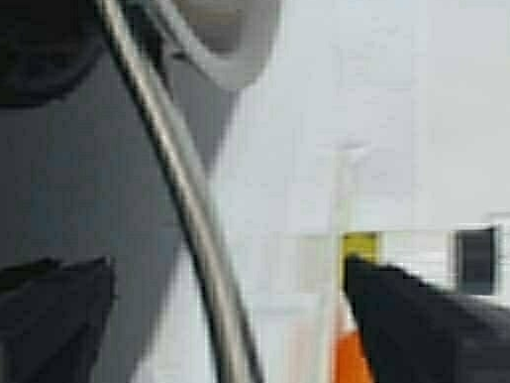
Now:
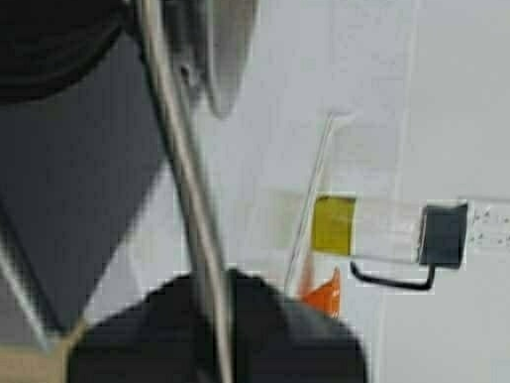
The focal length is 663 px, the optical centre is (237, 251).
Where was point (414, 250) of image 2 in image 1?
[450, 278]
